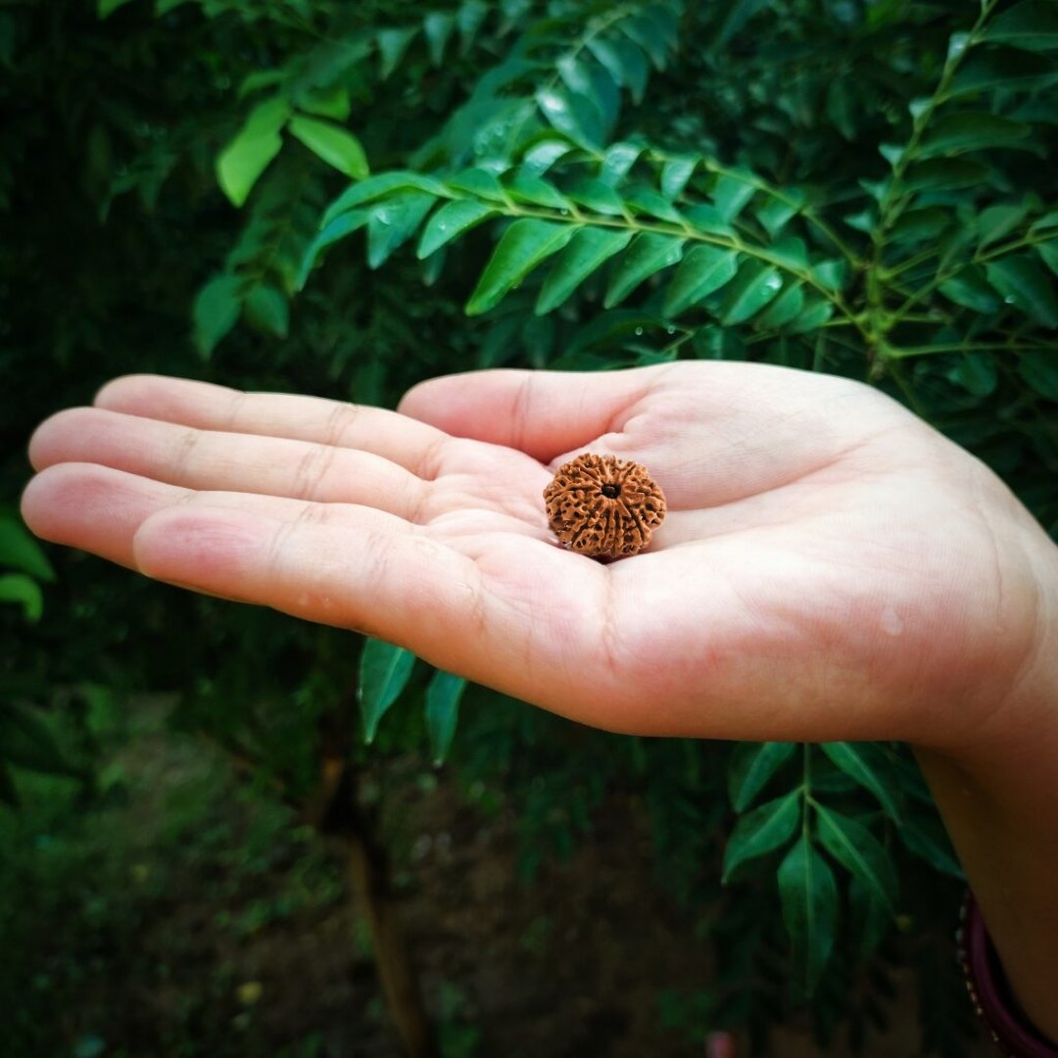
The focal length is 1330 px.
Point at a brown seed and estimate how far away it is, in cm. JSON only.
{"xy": [603, 505], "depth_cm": 25.4}
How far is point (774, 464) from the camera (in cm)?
25.9
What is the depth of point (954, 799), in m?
0.24
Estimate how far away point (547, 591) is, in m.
0.23
